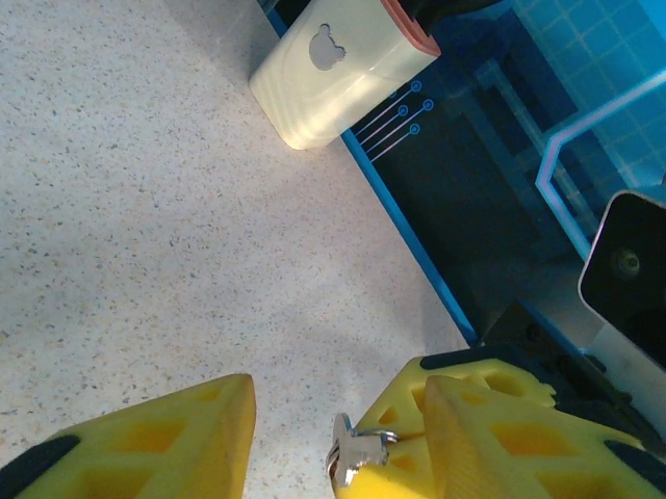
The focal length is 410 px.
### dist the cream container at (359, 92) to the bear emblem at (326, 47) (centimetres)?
Roughly 6.2 centimetres.

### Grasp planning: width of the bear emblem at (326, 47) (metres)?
Roughly 0.033 metres.

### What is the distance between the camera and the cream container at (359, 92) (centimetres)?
Roughly 47.9 centimetres.

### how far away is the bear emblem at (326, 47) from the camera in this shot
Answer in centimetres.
Roughly 46.3 centimetres.

